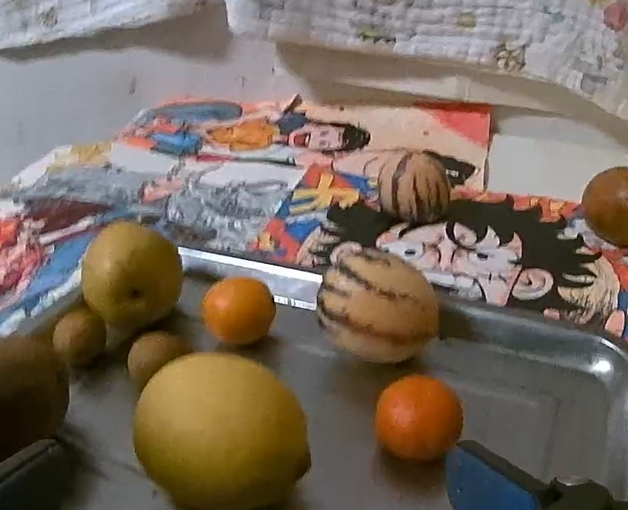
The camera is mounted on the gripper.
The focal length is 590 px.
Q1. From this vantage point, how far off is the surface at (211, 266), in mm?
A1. The range from the camera to the surface at (211, 266) is 341 millimetres.

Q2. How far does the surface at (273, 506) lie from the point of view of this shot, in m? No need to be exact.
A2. The distance from the camera to the surface at (273, 506) is 0.20 metres.

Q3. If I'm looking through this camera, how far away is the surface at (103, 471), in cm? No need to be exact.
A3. Relative to the camera, the surface at (103, 471) sits at a depth of 22 centimetres.

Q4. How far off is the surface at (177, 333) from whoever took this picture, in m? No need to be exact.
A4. In camera coordinates, the surface at (177, 333) has a depth of 0.30 metres.

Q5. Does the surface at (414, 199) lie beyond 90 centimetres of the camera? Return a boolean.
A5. false

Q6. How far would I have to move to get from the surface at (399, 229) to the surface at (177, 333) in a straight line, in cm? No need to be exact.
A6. Taking depth into account, the surface at (399, 229) and the surface at (177, 333) are 17 centimetres apart.

